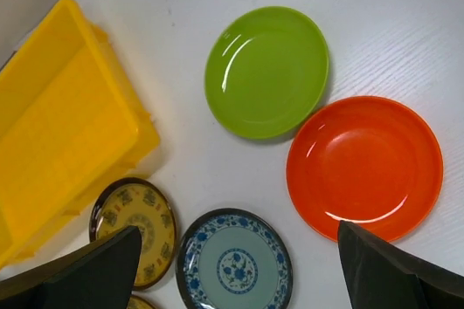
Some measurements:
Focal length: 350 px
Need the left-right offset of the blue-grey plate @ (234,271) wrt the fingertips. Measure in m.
0.013 metres left

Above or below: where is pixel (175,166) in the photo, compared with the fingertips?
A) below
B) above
B

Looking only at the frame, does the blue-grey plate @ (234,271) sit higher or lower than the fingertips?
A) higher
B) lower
B

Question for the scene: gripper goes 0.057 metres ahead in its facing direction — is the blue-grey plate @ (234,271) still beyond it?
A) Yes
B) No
A

